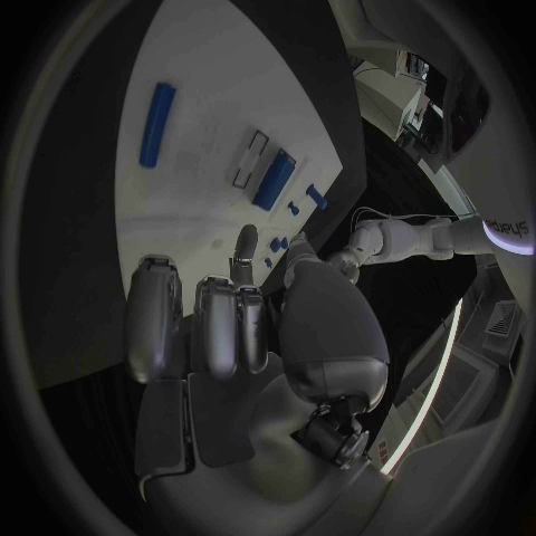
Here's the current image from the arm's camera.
1. How wide should I open the fingers to get around the block located at (275, 178)?
[1] 3 centimetres
[2] 5 centimetres
[1] 3 centimetres
2. How far off is the block located at (275, 178) from whoever took this picture?
[1] 25 centimetres
[2] 17 centimetres
[3] 8 centimetres
[4] 11 centimetres
[2] 17 centimetres
